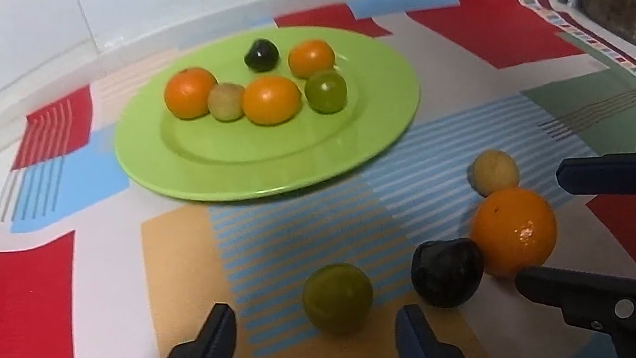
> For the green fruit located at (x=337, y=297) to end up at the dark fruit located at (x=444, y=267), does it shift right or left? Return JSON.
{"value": "right"}
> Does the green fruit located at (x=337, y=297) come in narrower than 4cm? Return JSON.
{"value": true}
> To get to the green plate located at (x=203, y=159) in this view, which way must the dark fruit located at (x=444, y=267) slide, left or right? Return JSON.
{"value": "left"}
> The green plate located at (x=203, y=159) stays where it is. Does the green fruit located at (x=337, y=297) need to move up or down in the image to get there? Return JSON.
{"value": "up"}
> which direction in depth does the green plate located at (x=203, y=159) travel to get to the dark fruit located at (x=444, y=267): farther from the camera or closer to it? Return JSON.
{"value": "closer"}
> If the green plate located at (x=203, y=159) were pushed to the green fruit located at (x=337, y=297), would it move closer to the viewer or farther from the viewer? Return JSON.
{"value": "closer"}
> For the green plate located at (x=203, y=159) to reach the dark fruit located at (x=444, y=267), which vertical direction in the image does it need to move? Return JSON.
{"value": "down"}
